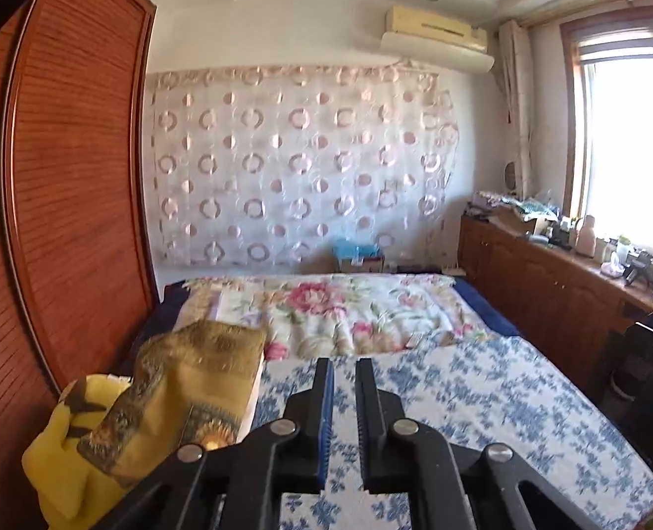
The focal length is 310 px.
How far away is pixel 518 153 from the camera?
181.3 centimetres

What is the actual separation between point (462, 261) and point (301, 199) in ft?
4.46

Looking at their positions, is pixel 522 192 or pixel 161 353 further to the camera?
pixel 522 192

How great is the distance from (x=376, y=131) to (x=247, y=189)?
99.7 centimetres

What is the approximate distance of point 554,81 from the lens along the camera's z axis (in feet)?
4.54

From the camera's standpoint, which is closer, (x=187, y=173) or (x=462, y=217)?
(x=187, y=173)

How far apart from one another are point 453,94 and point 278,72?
4.284ft

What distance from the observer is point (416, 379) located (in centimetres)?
45.1

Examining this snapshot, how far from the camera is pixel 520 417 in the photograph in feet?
1.12

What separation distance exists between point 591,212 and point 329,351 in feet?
6.28

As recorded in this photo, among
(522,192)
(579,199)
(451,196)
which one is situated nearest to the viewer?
(579,199)

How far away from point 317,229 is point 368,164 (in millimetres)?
598

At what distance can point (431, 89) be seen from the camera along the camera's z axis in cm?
190.8

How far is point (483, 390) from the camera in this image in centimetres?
40.9

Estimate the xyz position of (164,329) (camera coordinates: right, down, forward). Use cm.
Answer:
(-58.1, 21.8, 95.2)

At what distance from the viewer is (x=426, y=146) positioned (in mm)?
2046

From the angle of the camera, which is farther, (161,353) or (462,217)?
(462,217)

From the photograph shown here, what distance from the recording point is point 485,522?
0.04 meters

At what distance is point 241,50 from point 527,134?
2.15 meters

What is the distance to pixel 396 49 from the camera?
1.74 meters

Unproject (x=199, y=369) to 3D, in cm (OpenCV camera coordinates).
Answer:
(-17.9, 14.2, 38.0)

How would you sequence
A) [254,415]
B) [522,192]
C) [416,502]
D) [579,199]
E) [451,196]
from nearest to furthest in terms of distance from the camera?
[416,502] < [254,415] < [579,199] < [522,192] < [451,196]

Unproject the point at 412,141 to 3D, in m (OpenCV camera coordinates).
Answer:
(0.609, -0.911, 2.032)
